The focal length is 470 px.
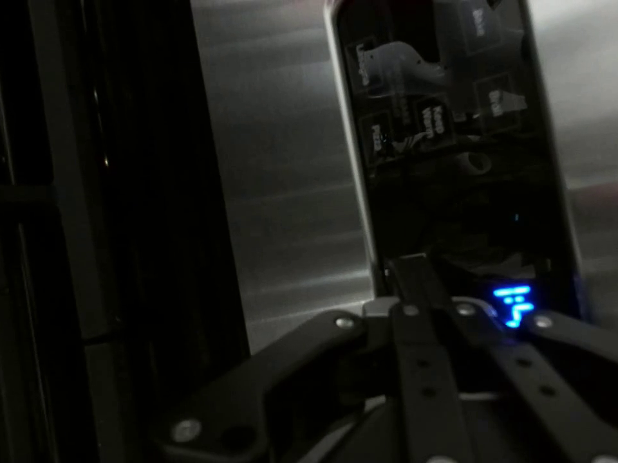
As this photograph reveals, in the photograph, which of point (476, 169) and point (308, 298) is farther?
point (308, 298)

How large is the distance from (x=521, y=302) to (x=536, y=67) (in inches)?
3.04

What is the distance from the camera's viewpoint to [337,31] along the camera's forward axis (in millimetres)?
181

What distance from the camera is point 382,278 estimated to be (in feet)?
0.579

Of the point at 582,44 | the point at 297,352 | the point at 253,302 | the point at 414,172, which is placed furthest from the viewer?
the point at 253,302

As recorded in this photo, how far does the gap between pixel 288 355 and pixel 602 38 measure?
0.433 ft

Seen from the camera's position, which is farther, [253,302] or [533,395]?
[253,302]

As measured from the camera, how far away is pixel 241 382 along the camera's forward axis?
9.8cm

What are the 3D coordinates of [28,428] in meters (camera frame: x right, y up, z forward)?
(-0.121, -0.085, 0.208)

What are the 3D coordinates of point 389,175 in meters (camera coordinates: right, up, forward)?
(0.030, 0.021, 0.175)

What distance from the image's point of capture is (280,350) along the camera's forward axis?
10.8 centimetres

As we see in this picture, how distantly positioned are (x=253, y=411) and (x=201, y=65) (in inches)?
6.36

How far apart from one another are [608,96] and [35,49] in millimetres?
255

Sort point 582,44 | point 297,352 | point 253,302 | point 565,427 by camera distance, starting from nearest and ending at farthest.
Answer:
point 565,427 < point 297,352 < point 582,44 < point 253,302

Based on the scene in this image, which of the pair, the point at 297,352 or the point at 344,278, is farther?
the point at 344,278

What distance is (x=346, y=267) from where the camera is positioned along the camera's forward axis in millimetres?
181

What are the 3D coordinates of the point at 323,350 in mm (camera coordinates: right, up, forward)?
(3, -27, 108)

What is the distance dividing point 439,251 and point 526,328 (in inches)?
2.18

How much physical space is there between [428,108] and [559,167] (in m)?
0.048

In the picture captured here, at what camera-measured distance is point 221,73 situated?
0.662 feet

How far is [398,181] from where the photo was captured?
173mm

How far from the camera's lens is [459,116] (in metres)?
0.163

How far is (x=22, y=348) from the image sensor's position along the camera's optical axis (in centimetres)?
21.2
